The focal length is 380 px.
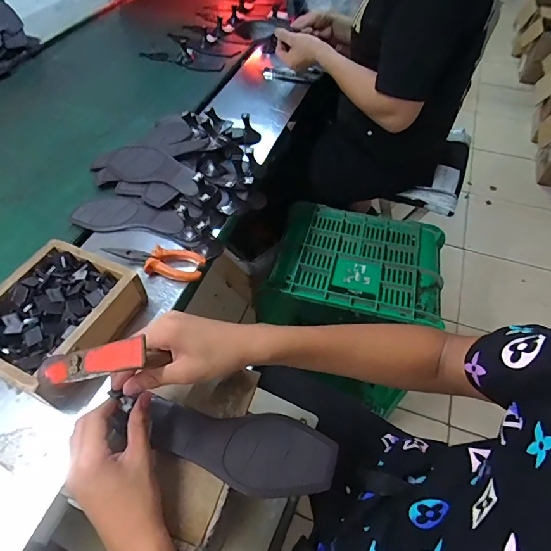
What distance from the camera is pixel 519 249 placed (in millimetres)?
1691

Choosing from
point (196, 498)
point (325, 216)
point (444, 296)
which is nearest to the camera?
point (196, 498)

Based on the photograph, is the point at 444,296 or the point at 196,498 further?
the point at 444,296

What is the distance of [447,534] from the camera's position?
1.022ft

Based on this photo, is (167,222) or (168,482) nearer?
(168,482)

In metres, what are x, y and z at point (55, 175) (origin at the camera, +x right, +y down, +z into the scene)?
(-0.425, -0.194, 0.741)

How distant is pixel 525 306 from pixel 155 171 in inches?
59.16

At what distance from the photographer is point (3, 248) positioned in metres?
0.626

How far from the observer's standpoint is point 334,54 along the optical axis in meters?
0.791

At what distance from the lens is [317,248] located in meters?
0.910

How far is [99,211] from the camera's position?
0.665 meters

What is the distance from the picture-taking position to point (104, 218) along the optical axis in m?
0.655

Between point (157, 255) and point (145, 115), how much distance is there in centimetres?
44.3

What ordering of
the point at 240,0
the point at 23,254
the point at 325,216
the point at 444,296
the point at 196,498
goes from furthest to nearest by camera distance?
the point at 444,296 > the point at 240,0 > the point at 325,216 > the point at 23,254 > the point at 196,498

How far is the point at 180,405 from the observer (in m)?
0.422

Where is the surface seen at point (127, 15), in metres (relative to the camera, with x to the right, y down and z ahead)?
(-0.494, -0.869, 1.283)

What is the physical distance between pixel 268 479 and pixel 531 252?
173.9 centimetres

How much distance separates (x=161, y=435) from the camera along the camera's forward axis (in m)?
0.400

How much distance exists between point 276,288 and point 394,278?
0.877 feet

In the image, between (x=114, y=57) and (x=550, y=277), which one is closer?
(x=114, y=57)

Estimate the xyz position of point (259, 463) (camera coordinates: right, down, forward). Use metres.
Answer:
(-0.016, 0.197, 0.402)

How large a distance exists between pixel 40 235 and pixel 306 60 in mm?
637

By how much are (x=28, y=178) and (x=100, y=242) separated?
25.1 cm
